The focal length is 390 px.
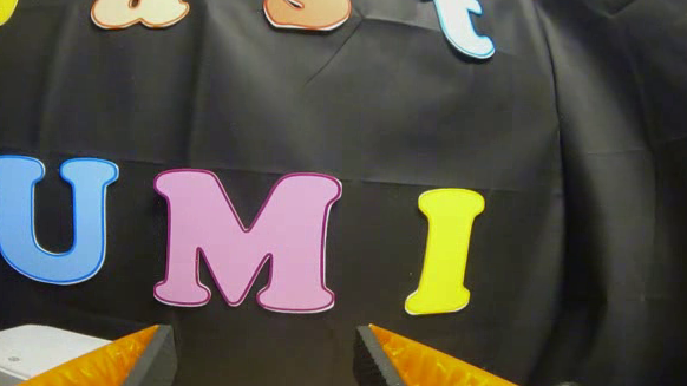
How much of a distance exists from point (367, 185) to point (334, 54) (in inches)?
12.58

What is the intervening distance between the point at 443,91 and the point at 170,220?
639 mm

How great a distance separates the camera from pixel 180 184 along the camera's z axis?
24.56 inches

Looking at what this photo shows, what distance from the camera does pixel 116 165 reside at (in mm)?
609

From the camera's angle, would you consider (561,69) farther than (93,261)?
Yes

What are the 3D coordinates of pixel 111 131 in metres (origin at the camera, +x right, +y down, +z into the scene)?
(-0.441, -0.133, 0.617)

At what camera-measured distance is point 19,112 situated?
1.827 ft

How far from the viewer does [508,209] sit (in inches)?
31.32

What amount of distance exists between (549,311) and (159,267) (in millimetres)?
899

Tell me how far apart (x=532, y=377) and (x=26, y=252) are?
1226 mm

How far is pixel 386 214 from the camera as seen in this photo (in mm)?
716

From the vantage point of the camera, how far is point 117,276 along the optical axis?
1.951 ft

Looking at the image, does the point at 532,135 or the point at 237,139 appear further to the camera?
the point at 532,135

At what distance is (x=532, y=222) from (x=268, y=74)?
0.699 metres

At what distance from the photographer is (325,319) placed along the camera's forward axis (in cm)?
68.0

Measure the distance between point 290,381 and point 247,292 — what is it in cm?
24.9

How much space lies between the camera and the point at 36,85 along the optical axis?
0.575 meters

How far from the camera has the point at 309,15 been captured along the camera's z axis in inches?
29.91

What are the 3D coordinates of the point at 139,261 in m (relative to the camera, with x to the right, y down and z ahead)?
(-0.363, 0.150, 0.606)

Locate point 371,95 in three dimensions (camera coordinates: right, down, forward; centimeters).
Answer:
(6.3, -22.3, 74.7)

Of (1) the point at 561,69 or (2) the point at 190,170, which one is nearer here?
(2) the point at 190,170
